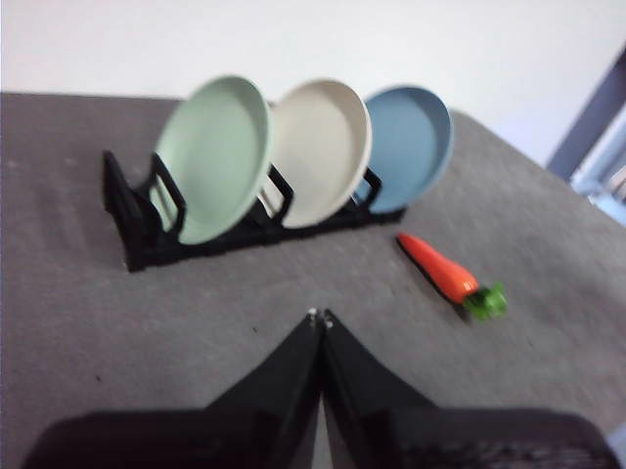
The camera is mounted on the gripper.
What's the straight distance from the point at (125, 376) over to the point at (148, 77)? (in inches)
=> Roughly 22.2 inches.
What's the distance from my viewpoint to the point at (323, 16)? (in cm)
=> Roughly 84.2 centimeters.
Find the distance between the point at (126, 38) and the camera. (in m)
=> Roughly 0.708 meters.
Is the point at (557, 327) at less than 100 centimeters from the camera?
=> Yes.
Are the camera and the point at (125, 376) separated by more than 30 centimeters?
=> Yes.
